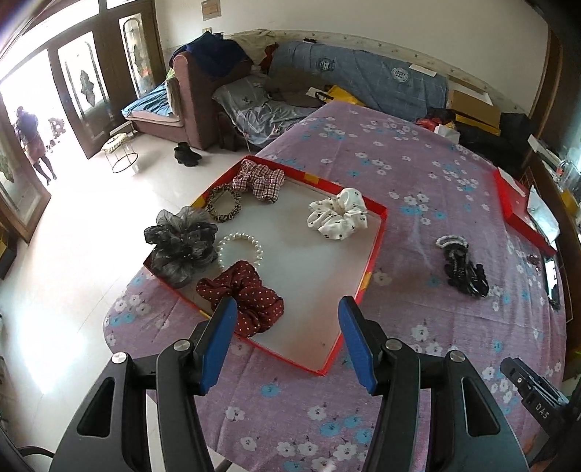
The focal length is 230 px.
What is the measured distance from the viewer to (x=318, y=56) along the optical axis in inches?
53.43

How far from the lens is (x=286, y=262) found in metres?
0.297

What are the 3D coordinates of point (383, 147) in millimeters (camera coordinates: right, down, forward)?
(231, -222, 499)

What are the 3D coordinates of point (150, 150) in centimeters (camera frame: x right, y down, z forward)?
(-150.1, -93.0, 195.8)

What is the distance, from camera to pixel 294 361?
22.7cm

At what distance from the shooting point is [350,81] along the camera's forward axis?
1344 millimetres

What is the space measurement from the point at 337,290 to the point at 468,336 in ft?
0.731

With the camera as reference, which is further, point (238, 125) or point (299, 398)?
point (238, 125)

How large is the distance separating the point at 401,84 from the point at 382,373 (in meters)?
1.745

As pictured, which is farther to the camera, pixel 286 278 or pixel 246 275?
pixel 286 278

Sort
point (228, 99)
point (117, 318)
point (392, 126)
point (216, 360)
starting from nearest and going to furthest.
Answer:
point (216, 360) → point (117, 318) → point (392, 126) → point (228, 99)

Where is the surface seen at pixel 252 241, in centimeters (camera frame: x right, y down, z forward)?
(-5.1, 0.7, 30.5)

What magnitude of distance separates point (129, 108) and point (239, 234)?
297.6cm

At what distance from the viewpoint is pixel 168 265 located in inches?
9.54

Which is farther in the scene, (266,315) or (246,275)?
(246,275)

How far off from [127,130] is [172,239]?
3058 millimetres

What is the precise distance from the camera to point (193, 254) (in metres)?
0.251

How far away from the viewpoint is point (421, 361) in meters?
0.066

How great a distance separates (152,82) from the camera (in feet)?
7.747

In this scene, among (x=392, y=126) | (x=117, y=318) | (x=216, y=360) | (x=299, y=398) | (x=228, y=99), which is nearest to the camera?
(x=216, y=360)

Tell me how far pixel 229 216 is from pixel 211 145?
5.931 feet

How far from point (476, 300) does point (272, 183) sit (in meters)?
0.386

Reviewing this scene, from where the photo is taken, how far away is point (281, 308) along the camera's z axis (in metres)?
0.246
